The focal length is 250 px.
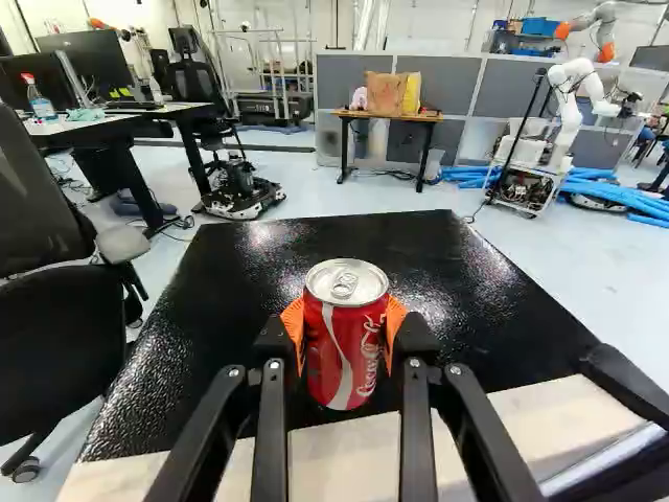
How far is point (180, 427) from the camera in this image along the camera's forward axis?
0.181 metres

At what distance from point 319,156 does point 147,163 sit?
89.05 inches

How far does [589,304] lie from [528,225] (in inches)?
37.81

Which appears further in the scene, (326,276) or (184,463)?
(326,276)

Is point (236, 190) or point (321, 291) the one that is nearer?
point (321, 291)

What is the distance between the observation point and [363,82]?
8.295ft

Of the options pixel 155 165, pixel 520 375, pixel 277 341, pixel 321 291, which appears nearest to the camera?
pixel 277 341

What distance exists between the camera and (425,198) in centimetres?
259.6

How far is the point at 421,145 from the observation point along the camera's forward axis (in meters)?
2.865

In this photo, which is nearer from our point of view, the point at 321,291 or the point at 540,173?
the point at 321,291

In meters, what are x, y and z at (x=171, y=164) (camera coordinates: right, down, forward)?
(-2.242, -1.272, 3.239)

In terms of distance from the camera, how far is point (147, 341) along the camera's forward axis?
0.236 metres

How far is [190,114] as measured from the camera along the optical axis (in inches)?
65.09

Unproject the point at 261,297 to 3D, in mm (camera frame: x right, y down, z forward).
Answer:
(-94, 41, 287)

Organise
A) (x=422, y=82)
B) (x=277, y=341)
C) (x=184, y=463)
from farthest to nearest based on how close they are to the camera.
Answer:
(x=422, y=82)
(x=277, y=341)
(x=184, y=463)

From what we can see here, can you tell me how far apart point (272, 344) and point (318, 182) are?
9.462 ft

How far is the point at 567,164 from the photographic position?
6.806 feet

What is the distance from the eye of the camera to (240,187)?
207.9cm

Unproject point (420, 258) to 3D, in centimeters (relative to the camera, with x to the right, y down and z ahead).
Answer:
(11.1, -0.5, 36.1)

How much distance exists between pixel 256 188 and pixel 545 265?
7.627ft

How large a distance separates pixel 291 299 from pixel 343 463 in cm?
16.2

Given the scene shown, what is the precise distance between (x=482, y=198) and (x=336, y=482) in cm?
299.6

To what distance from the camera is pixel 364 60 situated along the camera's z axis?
2.409 meters
